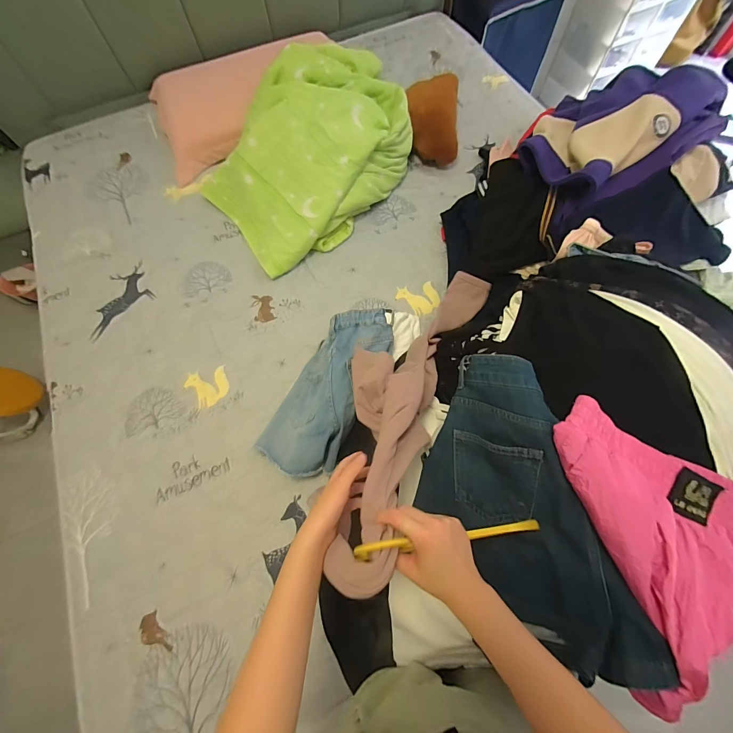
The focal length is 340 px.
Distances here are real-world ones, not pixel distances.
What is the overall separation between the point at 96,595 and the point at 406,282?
1021mm

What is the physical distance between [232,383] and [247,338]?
5.06 inches

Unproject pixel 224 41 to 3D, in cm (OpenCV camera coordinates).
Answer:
(-53.4, -121.6, 126.7)

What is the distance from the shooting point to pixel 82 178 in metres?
1.17

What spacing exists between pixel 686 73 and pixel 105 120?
1.81 metres

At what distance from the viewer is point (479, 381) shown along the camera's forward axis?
19.41 inches

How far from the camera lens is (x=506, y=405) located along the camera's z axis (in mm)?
465

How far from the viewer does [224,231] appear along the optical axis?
1058 mm

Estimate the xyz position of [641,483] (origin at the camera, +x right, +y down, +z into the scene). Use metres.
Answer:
(0.320, 0.137, 0.394)

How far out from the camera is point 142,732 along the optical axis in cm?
62.5

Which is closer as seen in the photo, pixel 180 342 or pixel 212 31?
pixel 180 342

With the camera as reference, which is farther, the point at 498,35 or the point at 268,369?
the point at 498,35

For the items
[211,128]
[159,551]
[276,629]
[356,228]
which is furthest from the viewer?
[211,128]

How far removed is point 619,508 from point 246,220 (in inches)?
43.27

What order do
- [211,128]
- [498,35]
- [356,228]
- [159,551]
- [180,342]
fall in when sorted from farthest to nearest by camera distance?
[498,35] > [211,128] > [356,228] > [180,342] > [159,551]

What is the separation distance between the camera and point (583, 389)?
0.53 m

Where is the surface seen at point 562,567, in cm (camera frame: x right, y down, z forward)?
(25.6, 26.1, 44.1)

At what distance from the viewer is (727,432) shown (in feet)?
1.66

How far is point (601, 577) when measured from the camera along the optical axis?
1.367 feet

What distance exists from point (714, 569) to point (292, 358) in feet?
2.69

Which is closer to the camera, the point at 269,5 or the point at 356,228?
the point at 356,228

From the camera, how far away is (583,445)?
0.41m

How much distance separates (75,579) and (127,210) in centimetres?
104.6
